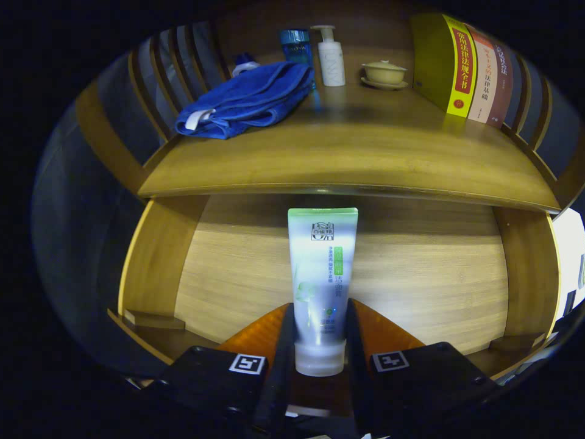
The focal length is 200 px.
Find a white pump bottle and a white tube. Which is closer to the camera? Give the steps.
White pump bottle: at (332, 80), depth ≈ 29.8 cm
White tube: at (322, 227), depth ≈ 11.4 cm
Comparison: 11.4 < 29.8
Closer to the camera: white tube
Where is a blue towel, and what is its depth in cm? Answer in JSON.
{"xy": [254, 99], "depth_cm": 17.6}
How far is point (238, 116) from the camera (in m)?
0.18
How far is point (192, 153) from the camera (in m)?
0.21
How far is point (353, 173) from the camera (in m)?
0.15
